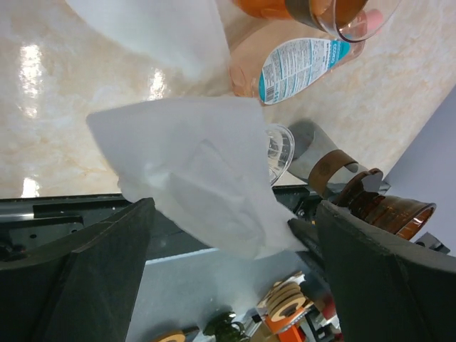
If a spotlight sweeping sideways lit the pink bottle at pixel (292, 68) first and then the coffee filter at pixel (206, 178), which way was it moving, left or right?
Left
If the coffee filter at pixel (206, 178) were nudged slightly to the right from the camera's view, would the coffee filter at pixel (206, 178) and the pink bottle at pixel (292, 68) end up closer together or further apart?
Closer together
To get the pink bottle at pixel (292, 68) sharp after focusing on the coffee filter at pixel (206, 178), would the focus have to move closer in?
No
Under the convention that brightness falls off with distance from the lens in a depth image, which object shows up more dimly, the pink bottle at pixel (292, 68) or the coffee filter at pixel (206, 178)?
The pink bottle
